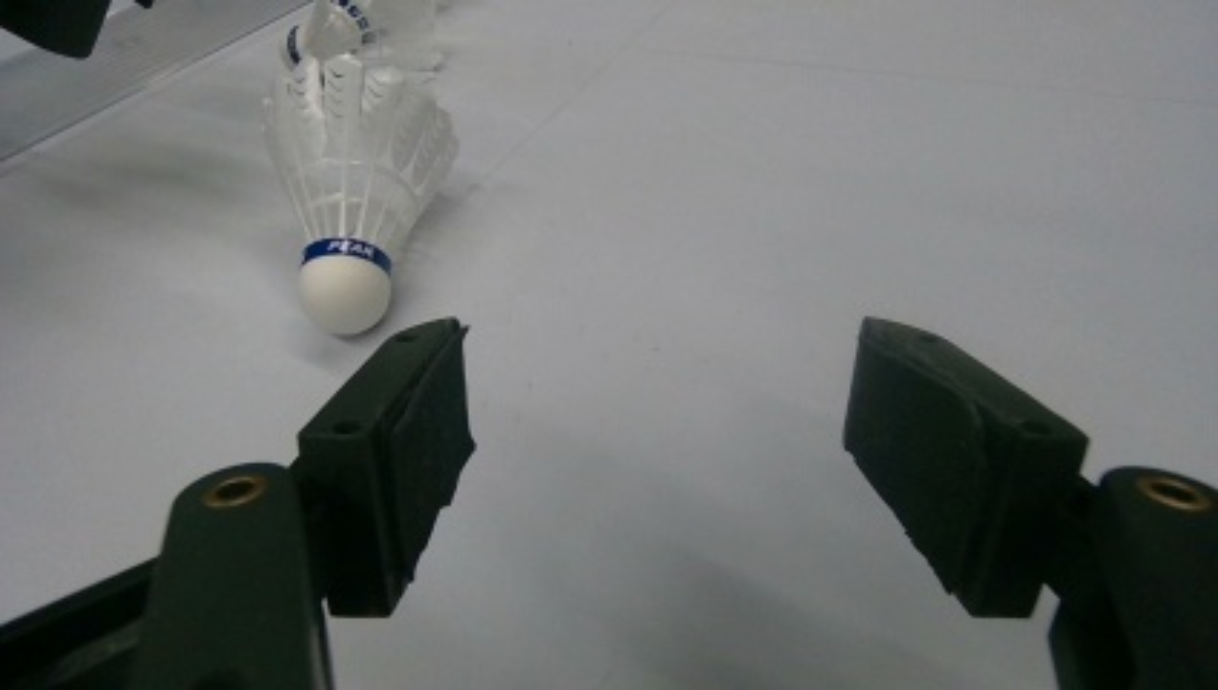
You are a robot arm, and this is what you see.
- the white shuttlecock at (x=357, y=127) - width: 5.0 cm.
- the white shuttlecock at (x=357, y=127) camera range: 18.6 cm.
